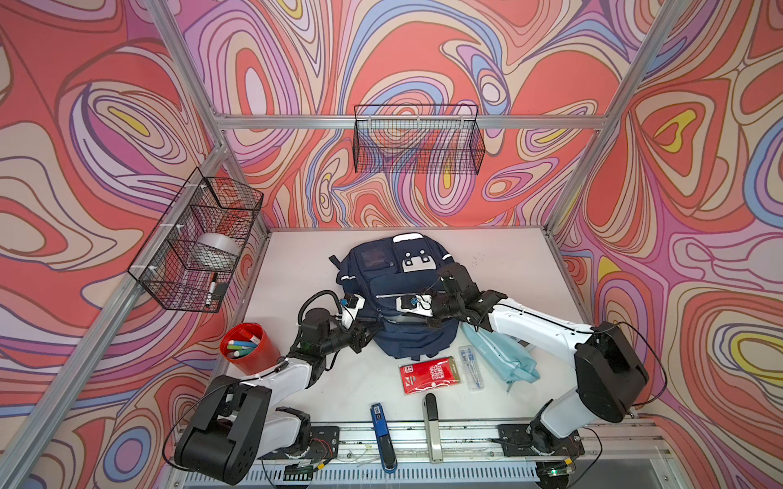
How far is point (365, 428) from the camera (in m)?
0.78
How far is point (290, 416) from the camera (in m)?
0.63
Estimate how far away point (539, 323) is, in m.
0.54
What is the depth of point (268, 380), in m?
0.51
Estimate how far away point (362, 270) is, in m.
0.98
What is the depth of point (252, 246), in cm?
119.1
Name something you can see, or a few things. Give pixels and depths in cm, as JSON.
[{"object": "clear pen pack", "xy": [468, 356], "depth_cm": 88.5}, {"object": "blue stapler", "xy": [385, 441], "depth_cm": 72.7}, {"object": "white tape roll", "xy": [231, 243], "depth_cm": 75.8}, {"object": "black beige stapler", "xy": [432, 412], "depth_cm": 74.8}]
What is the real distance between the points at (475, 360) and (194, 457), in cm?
69.6
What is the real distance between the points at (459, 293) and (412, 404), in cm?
36.1
